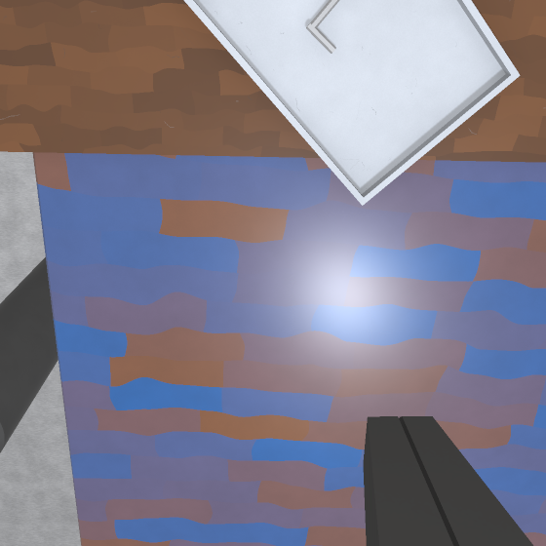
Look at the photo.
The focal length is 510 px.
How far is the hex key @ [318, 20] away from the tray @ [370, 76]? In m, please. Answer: 0.050 meters.
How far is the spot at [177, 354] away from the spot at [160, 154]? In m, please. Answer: 0.174 meters.
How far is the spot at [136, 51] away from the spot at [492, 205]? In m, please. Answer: 0.282 meters.
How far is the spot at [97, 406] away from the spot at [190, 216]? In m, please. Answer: 0.206 meters.
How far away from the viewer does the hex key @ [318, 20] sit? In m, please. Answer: 0.328 meters.
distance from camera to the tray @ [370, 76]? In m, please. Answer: 0.347 meters.
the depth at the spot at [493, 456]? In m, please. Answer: 0.505 meters.
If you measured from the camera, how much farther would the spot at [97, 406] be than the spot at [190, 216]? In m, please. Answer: 0.075 meters.
